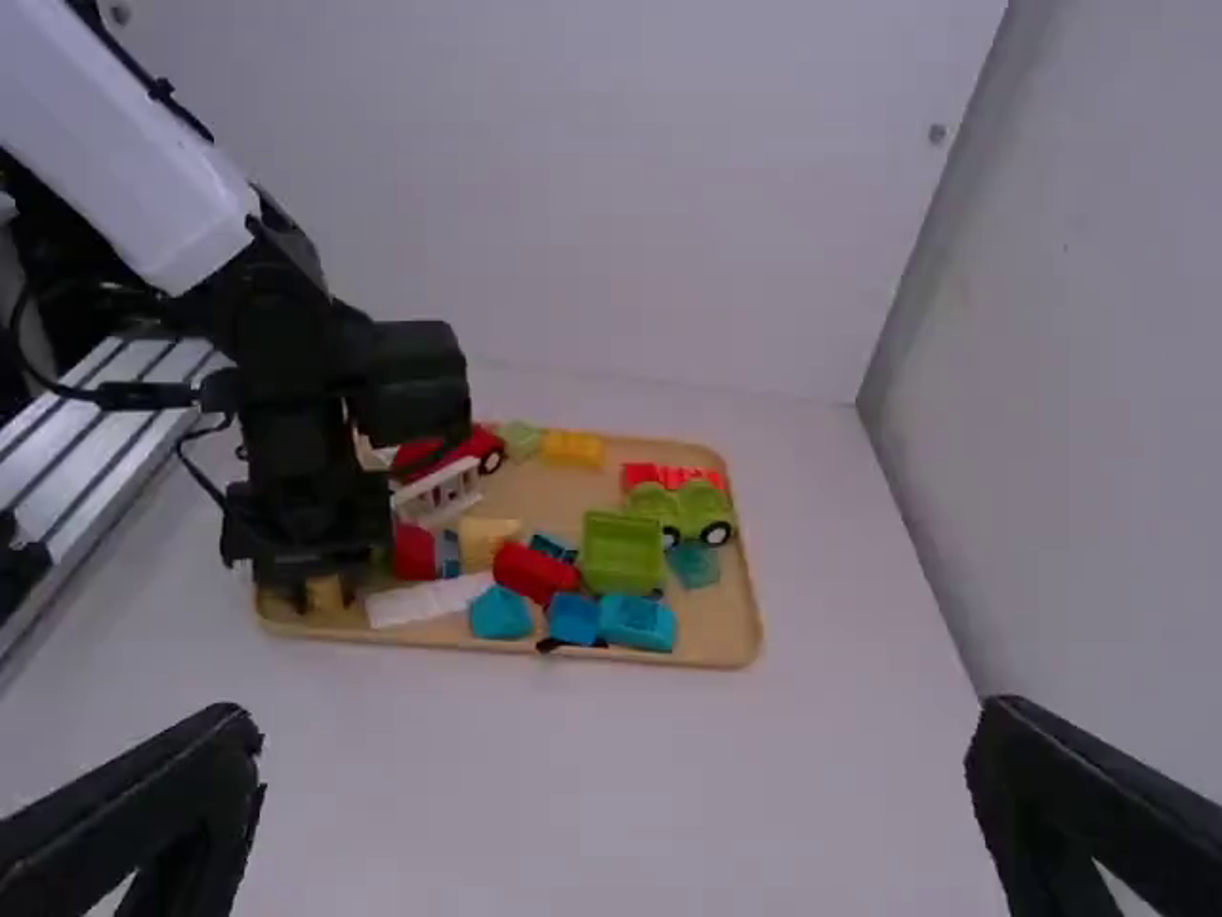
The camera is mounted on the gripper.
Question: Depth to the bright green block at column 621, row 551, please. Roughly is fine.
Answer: 60 centimeters

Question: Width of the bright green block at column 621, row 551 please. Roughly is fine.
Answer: 7 centimeters

